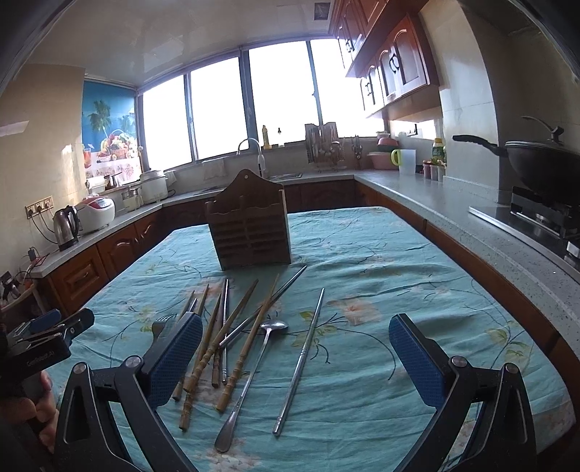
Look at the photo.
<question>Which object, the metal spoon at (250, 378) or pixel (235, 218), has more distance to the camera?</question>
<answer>pixel (235, 218)</answer>
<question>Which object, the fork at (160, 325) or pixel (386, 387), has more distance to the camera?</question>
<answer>the fork at (160, 325)</answer>
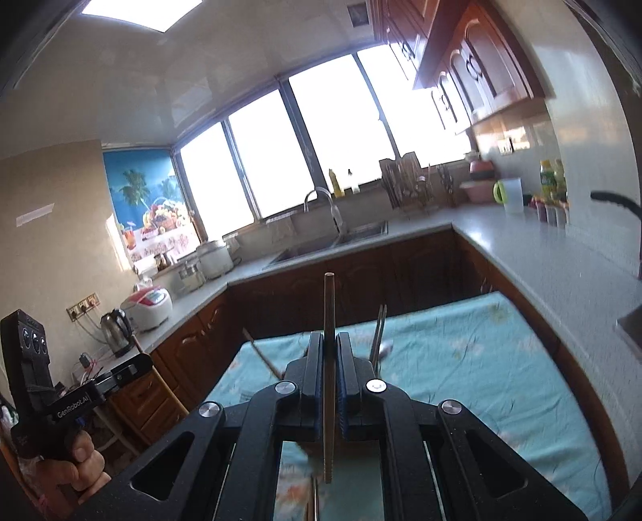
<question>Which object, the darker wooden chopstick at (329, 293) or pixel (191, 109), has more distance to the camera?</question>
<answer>pixel (191, 109)</answer>
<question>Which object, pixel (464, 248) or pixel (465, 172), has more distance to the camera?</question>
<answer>pixel (465, 172)</answer>
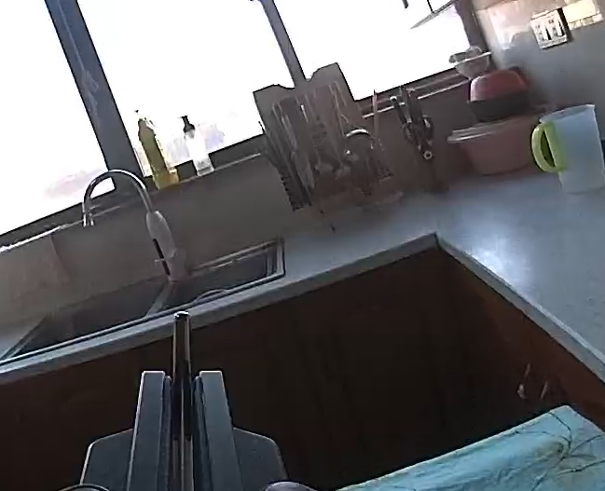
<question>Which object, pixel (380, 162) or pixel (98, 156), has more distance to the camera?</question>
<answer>pixel (98, 156)</answer>
